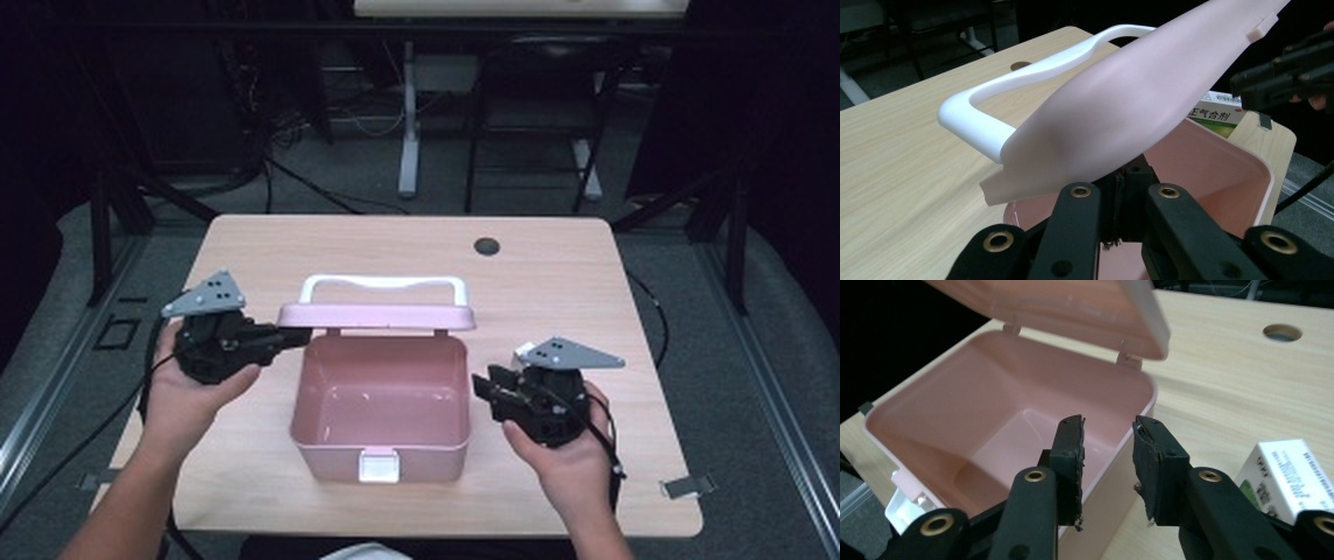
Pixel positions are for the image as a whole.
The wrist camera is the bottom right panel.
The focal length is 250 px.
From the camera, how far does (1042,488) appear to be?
0.06 meters

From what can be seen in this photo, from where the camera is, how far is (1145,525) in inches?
9.59

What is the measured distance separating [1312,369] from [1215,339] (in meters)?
0.13

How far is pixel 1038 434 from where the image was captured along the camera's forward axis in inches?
13.31

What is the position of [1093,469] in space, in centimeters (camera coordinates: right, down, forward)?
(0.8, 5.7, 29.1)

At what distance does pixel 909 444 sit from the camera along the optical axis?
0.26 meters

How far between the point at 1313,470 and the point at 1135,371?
0.433 feet

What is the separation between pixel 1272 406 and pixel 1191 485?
310mm

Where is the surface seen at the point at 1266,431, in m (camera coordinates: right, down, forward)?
(0.203, 0.013, 0.284)

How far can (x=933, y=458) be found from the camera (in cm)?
28.7

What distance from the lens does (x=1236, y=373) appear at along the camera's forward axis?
34.7cm

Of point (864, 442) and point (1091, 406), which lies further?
point (864, 442)

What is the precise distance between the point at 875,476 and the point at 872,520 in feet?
3.35

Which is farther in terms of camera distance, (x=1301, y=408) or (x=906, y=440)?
(x=1301, y=408)

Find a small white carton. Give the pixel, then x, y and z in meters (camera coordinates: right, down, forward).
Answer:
(1287,473), at (0.129, 0.034, 0.161)

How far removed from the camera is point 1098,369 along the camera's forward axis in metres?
0.22

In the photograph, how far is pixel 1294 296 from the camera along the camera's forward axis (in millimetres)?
1486

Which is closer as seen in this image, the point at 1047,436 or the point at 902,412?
the point at 902,412
